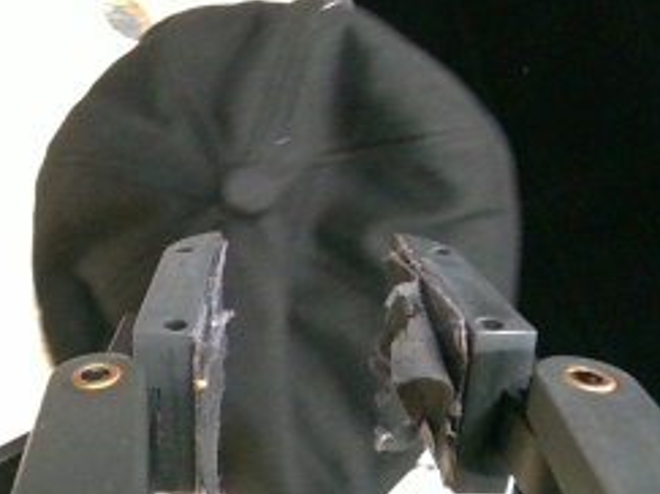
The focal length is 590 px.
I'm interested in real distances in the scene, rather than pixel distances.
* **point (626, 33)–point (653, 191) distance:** 27 centimetres
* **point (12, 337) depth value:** 35 centimetres
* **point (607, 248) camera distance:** 116 centimetres
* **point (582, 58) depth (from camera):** 114 centimetres
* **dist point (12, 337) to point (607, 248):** 107 centimetres
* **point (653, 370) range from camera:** 113 centimetres
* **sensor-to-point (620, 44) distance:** 109 centimetres
